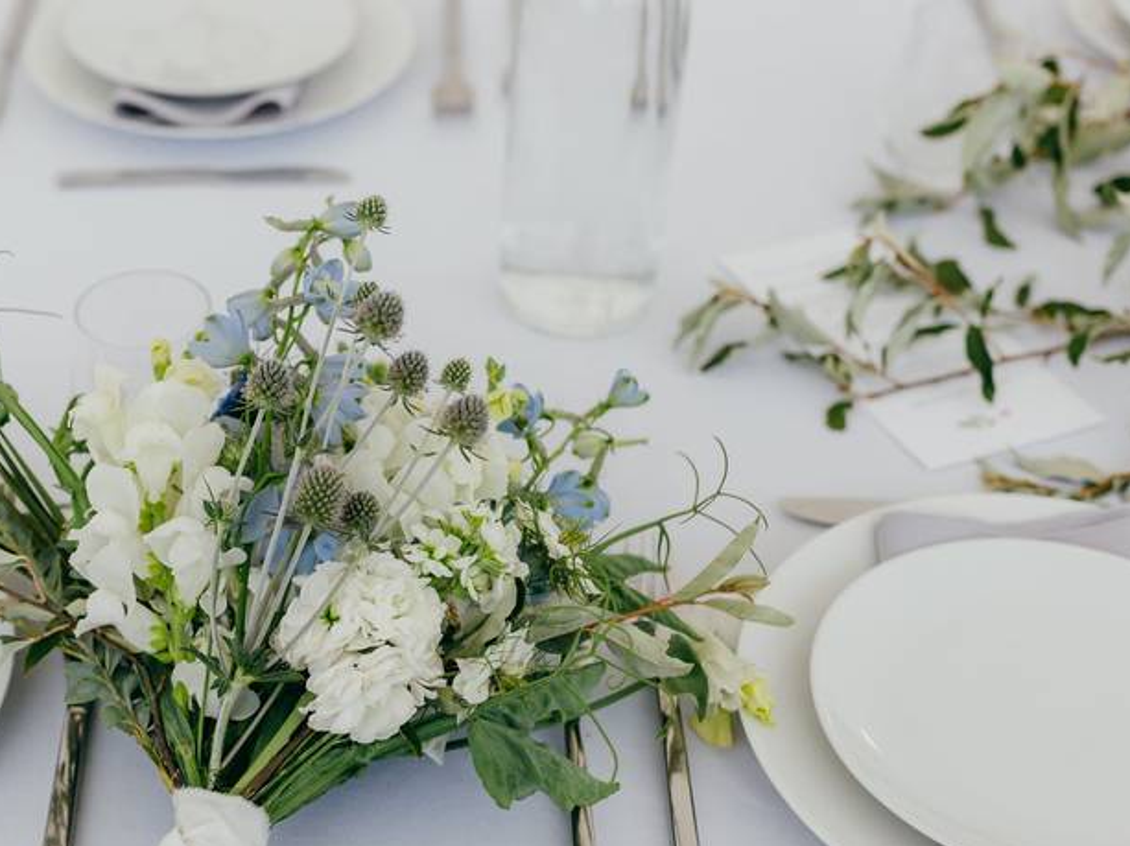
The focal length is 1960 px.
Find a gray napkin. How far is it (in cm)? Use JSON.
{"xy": [205, 107], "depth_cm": 130.9}
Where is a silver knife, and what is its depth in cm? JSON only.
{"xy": [200, 176], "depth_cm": 127.3}
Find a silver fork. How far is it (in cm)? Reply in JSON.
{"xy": [677, 780], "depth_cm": 91.5}
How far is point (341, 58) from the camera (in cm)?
133.9
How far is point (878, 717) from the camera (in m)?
0.904
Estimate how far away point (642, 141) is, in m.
1.124
